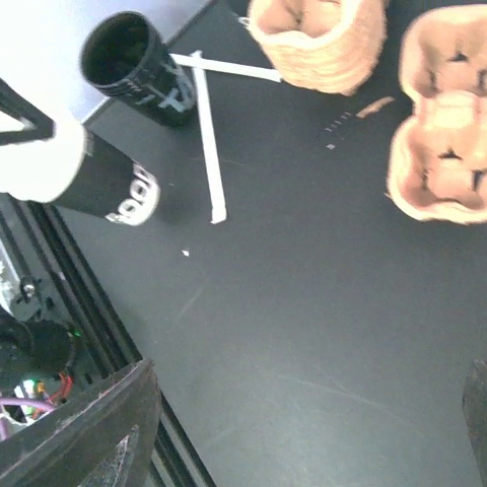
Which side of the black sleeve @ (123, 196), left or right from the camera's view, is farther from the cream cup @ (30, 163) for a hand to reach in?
Right
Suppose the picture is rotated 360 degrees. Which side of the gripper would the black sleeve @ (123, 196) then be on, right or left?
Left
